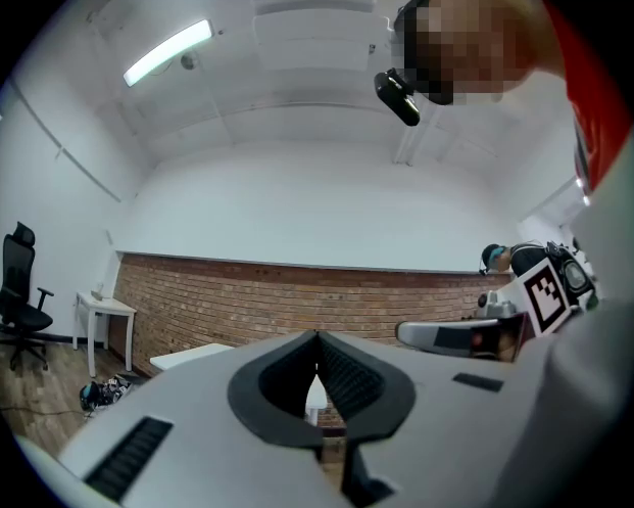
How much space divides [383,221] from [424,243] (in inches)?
17.69

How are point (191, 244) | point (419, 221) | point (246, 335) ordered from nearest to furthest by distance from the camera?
point (246, 335)
point (191, 244)
point (419, 221)

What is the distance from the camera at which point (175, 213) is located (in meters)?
1.393

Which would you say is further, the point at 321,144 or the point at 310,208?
the point at 321,144

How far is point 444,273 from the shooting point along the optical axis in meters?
1.319

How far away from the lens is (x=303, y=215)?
136.4 cm

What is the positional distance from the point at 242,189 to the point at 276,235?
719 millimetres

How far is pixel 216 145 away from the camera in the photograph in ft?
5.903

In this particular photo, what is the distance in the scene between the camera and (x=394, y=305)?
1.219 meters

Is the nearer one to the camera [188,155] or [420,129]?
[420,129]

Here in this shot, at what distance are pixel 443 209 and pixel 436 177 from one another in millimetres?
550

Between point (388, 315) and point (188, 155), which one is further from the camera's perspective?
point (188, 155)

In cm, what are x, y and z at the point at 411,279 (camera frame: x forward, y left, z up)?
(130.0, -88.4, -23.6)

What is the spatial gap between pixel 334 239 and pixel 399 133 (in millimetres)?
1751

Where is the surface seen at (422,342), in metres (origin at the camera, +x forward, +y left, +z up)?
(0.118, -0.100, -0.084)

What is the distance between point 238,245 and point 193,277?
62.5 centimetres

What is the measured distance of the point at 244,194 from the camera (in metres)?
1.454

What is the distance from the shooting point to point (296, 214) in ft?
4.485

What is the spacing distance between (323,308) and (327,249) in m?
0.476

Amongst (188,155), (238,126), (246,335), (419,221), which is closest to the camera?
(246,335)

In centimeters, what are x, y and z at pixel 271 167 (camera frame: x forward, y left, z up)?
(160.4, 52.6, 100.5)

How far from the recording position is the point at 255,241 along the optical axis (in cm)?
126.2

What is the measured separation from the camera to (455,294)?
1.240 metres
